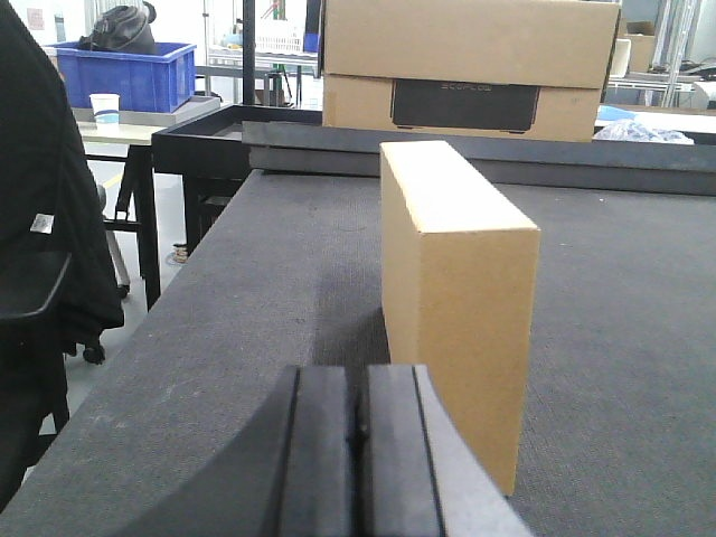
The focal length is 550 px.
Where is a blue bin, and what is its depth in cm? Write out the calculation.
Pixel: (150, 83)
Edges: (123, 108), (124, 53)
Apparent size = √((124 - 123)² + (108 - 53)²) = 55 px
Physical size ≈ 14.7 cm
Distance from the camera = focal length × physical size / apparent size = 550 × 14.7 / 55 = 147.0 cm
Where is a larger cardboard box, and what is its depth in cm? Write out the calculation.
Pixel: (481, 67)
Edges: (324, 59), (607, 72)
Apparent size = √((607 - 324)² + (72 - 59)²) = 283 px
Physical size ≈ 46.7 cm
Distance from the camera = focal length × physical size / apparent size = 550 × 46.7 / 283 = 90.8 cm
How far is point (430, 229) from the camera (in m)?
0.236
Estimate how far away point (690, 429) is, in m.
0.359
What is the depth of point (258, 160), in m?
0.941
